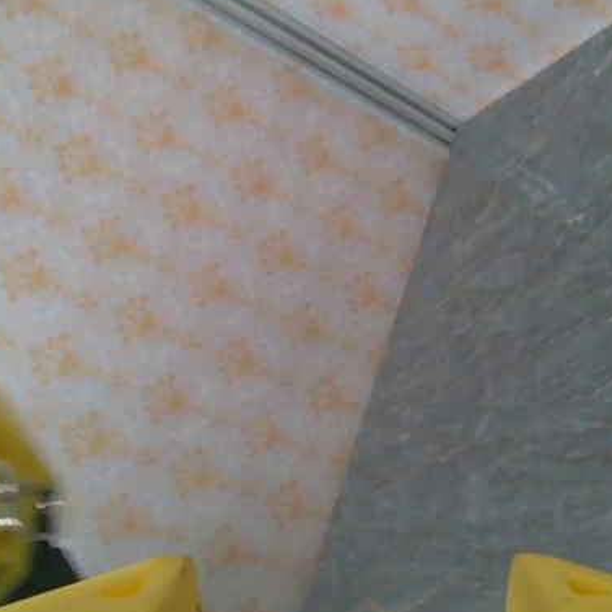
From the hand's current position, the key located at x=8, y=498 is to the left.
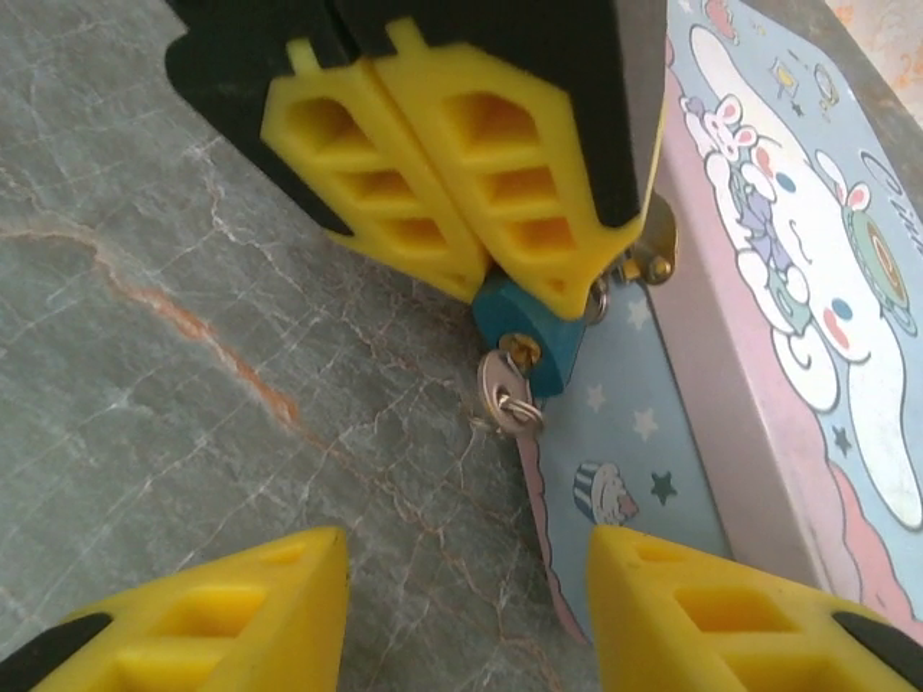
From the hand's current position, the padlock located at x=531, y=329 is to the right.
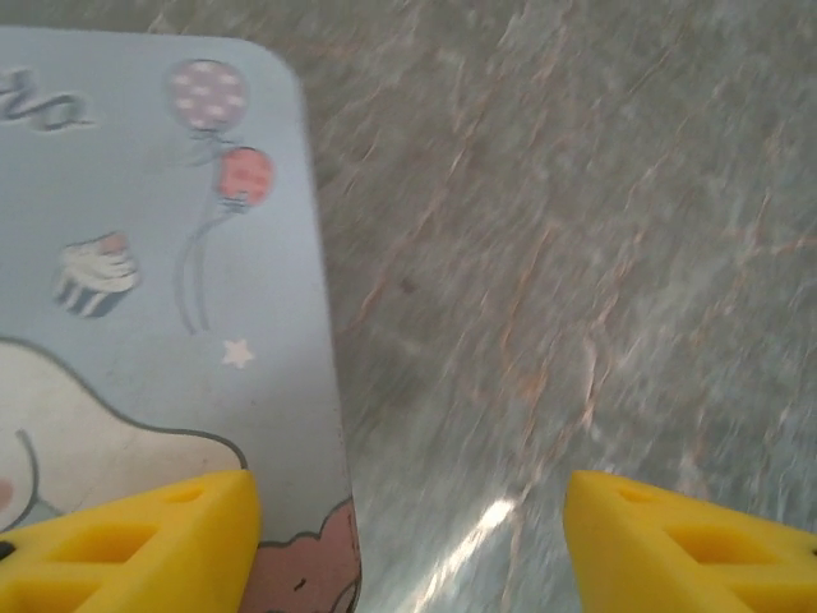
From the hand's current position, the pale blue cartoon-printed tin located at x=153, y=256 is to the left.
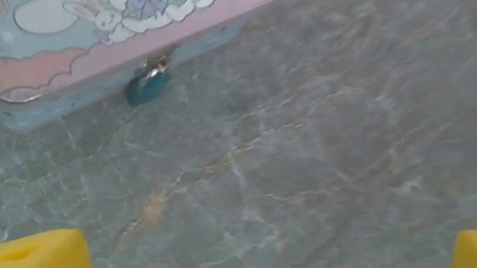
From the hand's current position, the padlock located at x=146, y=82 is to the left.
